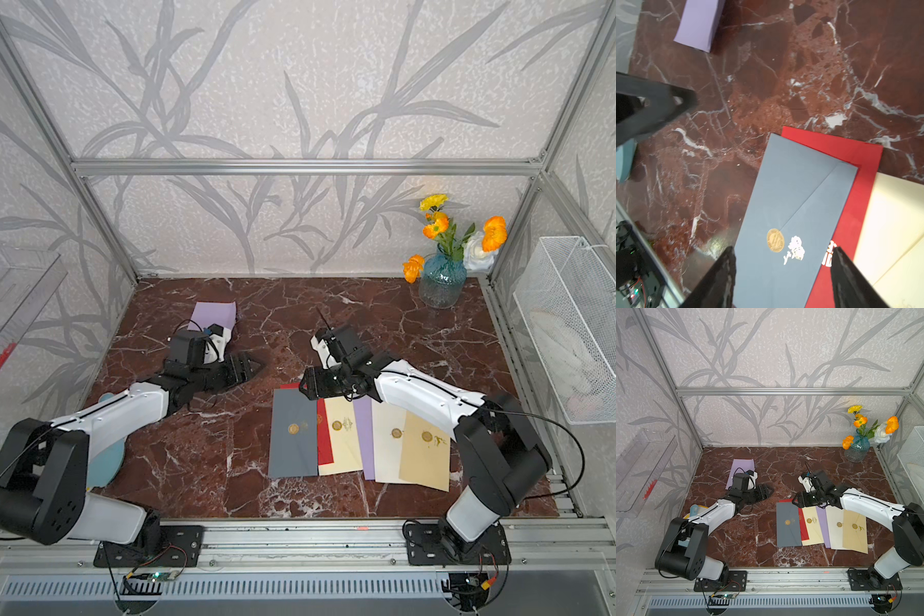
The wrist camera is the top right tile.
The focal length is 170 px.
* **the gold sticker seen at (775, 239) offset left or right:** 0.009 meters left
* **TCP to the gold sticker seen at (775, 239) along tool axis:** 0.083 meters
